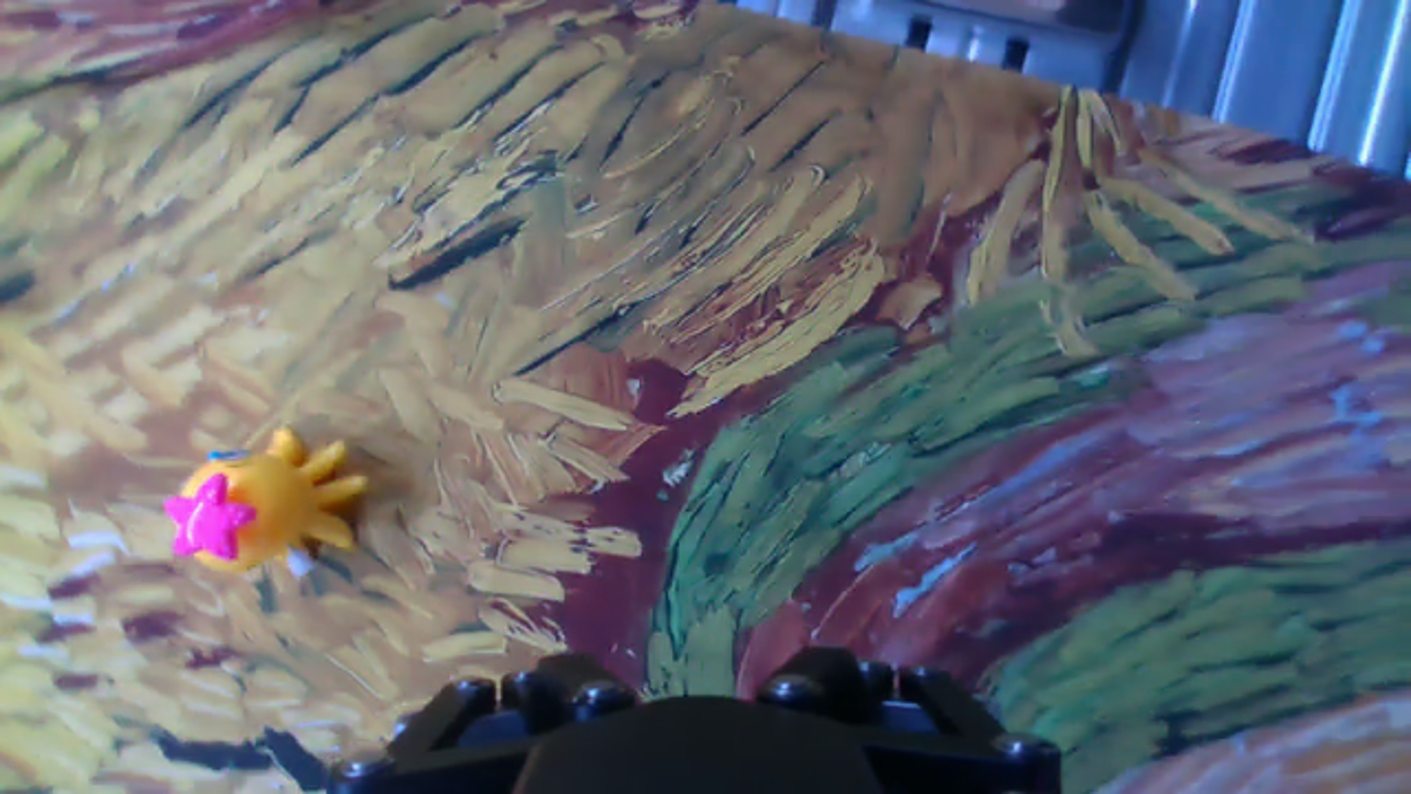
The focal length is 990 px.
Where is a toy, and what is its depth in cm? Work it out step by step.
Location: (261, 499)
Edges: (264, 560), (268, 447)
Span in pixels = √((268 − 264)² + (560 − 447)²) = 113 px
Actual span ≈ 4.4 cm
Depth = focal length × actual span / span in pixels = 990 × 4.4 / 113 = 38.5 cm
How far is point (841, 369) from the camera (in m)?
0.404
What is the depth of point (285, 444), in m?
0.411
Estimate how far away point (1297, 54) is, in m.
0.395
